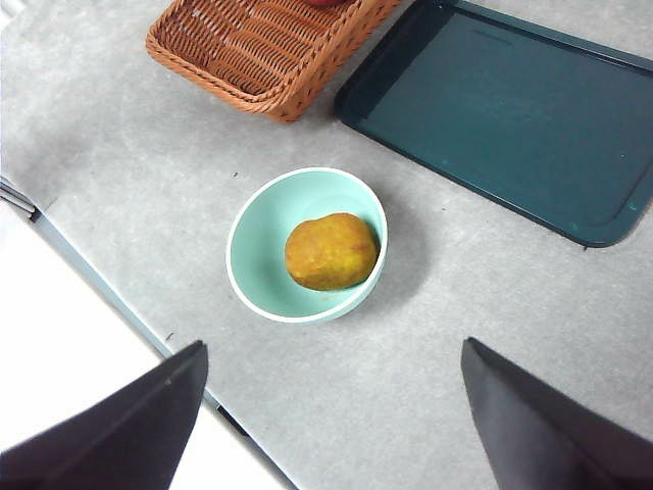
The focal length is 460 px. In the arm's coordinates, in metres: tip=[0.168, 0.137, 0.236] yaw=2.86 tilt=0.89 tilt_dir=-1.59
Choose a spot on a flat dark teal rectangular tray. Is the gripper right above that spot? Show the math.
Flat dark teal rectangular tray: pixel (510, 118)
Spot straight below the gripper: (430, 432)
Offset right in the picture ≈ 0.086 m
Offset up in the picture ≈ 0.238 m
Picture right, in the arm's axes = (cos(yaw), sin(yaw)) = (cos(2.86), sin(2.86)) = (-0.961, 0.278)
Picture up, in the arm's axes = (-sin(yaw), cos(yaw)) = (-0.278, -0.961)
Move = offset right * picture right + offset up * picture up = 0.086 * (-0.961, 0.278) + 0.238 * (-0.278, -0.961) = (-0.149, -0.205) m
Target = tip + move = (0.168, 0.137) + (-0.149, -0.205) = (0.019, -0.068) m
Length of the move = sqrt((-0.149)^2 + (-0.205)^2) = 0.253 m
Lined up (within 0.02 m)? 0.253 >= 0.02, so no
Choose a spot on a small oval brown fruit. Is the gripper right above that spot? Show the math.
Small oval brown fruit: pixel (330, 251)
Spot straight below the gripper: (430, 432)
Offset right in the picture ≈ -0.054 m
Offset up in the picture ≈ 0.115 m
Picture right, in the arm's axes = (cos(yaw), sin(yaw)) = (cos(2.86), sin(2.86)) = (-0.961, 0.278)
Picture up, in the arm's axes = (-sin(yaw), cos(yaw)) = (-0.278, -0.961)
Move = offset right * picture right + offset up * picture up = -0.054 * (-0.961, 0.278) + 0.115 * (-0.278, -0.961) = (0.020, -0.126) m
Target = tip + move = (0.168, 0.137) + (0.020, -0.126) = (0.188, 0.011) m
Length of the move = sqrt(0.020^2 + (-0.126)^2) = 0.128 m
Lined up (within 0.02 m)? 0.128 >= 0.02, so no
